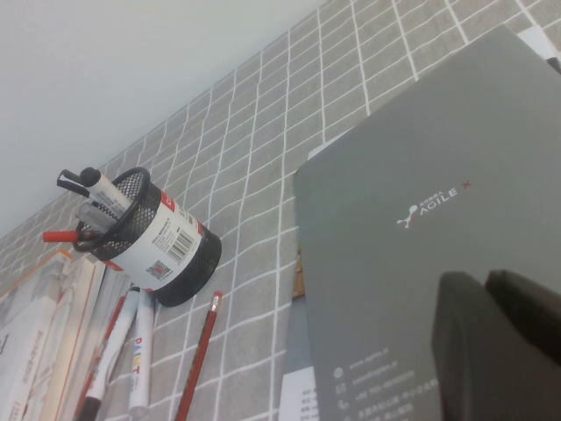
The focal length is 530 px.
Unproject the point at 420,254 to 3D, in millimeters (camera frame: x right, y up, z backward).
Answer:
(89, -23, -322)

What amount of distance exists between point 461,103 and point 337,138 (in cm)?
12.1

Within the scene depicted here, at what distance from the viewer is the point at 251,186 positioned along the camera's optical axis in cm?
52.2

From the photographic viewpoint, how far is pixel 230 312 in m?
0.42

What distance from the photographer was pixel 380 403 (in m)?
0.28

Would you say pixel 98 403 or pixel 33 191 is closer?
pixel 98 403

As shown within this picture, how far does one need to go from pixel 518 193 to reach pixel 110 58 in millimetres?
587

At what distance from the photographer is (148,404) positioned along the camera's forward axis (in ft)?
1.35

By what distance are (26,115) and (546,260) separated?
71.5 centimetres

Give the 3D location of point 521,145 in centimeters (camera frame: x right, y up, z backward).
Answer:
(14.9, 4.3, -32.1)

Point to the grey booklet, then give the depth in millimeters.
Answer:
(421, 158), 377 millimeters

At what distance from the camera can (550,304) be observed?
0.297 feet

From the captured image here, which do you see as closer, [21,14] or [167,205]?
[167,205]

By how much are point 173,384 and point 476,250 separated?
24.8 cm

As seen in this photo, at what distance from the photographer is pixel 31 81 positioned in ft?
2.40

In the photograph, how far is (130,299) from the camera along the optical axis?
1.673ft

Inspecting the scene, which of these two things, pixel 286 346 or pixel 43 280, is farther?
pixel 43 280

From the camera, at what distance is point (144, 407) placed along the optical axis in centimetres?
40.8
